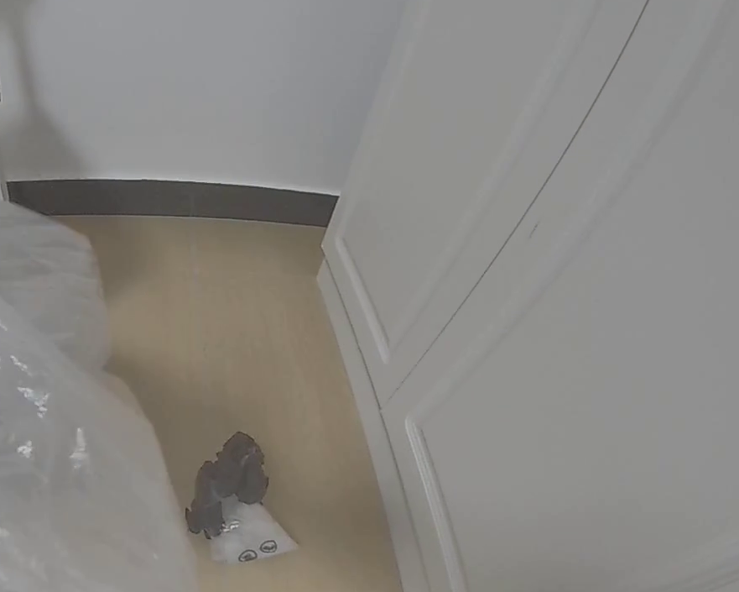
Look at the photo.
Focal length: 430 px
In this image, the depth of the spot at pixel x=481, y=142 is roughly 52 centimeters.
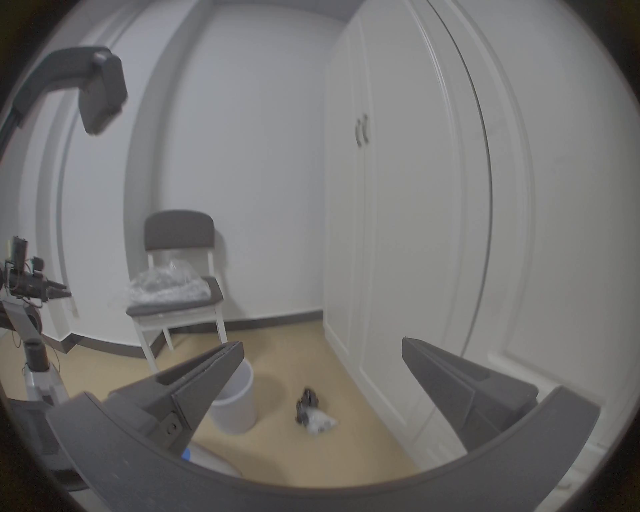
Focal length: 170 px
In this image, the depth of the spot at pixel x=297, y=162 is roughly 103 centimeters.
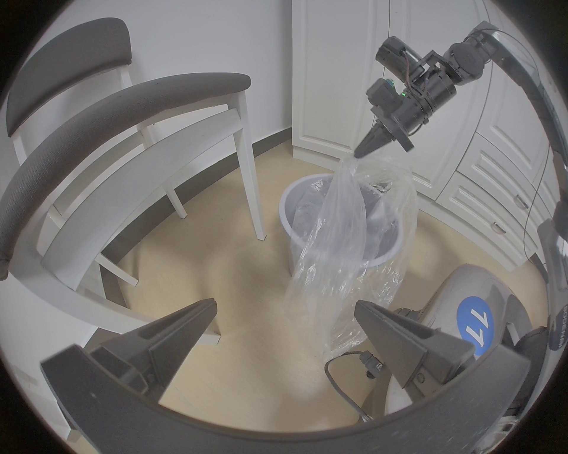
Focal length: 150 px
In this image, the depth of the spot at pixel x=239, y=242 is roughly 50 centimeters.
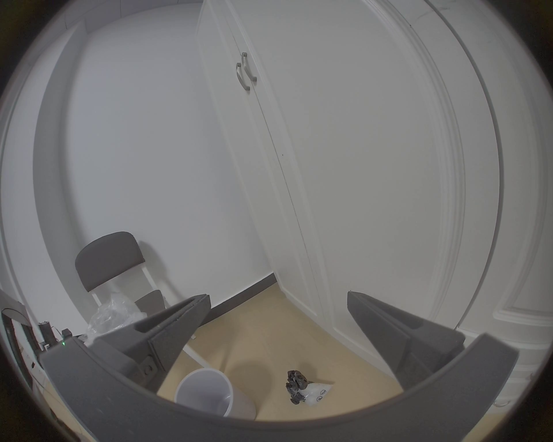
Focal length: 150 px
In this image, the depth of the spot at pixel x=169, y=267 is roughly 75 centimeters.
